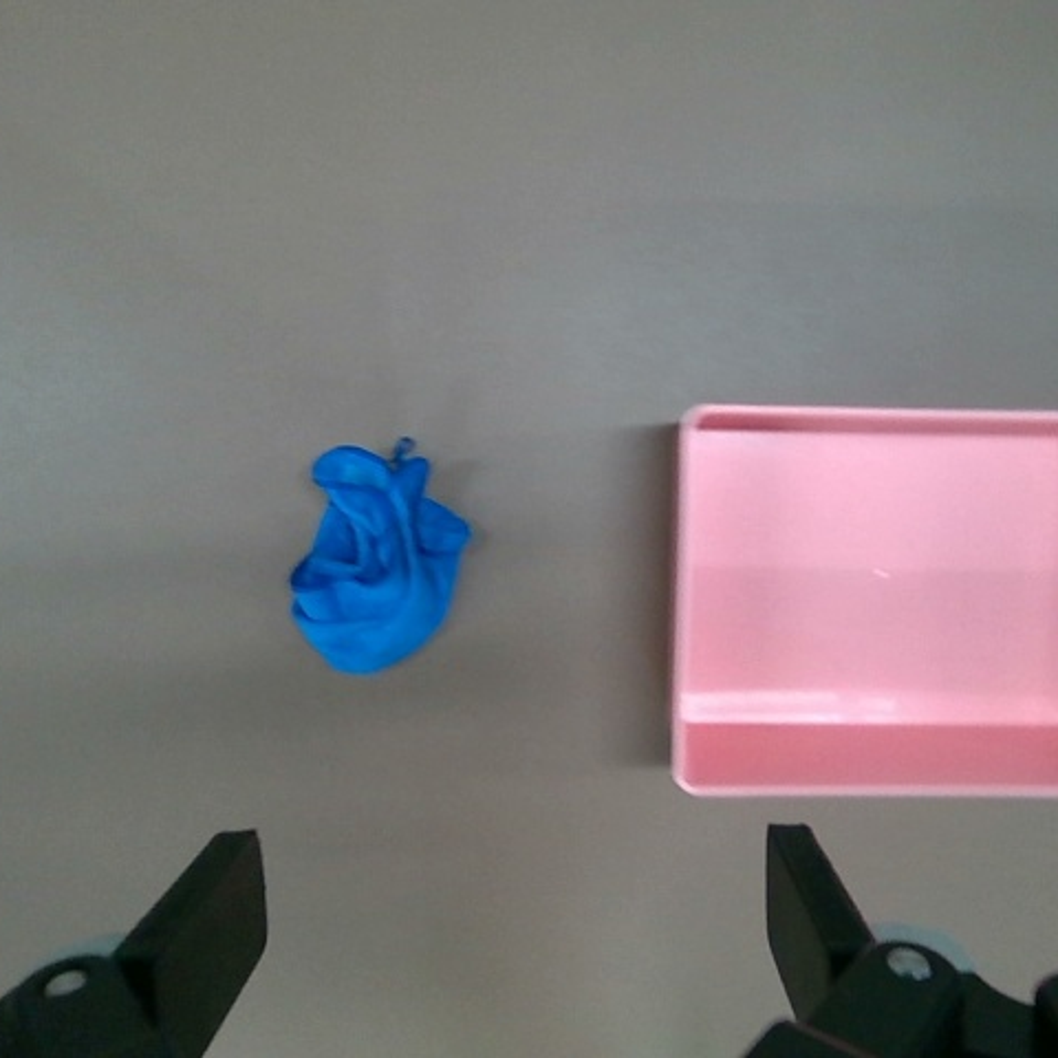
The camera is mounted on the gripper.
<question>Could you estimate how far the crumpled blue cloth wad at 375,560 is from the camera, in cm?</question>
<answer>From the viewpoint of this photo, the crumpled blue cloth wad at 375,560 is 58.3 cm away.</answer>
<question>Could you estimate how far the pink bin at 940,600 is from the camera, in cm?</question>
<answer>From the viewpoint of this photo, the pink bin at 940,600 is 61.7 cm away.</answer>
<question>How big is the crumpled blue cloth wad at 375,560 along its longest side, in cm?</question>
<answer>The estimate for the length of the crumpled blue cloth wad at 375,560 is 16.7 cm.</answer>
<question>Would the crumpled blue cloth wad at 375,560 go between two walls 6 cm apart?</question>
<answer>No</answer>
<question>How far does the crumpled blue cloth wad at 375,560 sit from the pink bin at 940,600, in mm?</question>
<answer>Measured in 3D, the distance from the pink bin at 940,600 to the crumpled blue cloth wad at 375,560 is 404 mm.</answer>
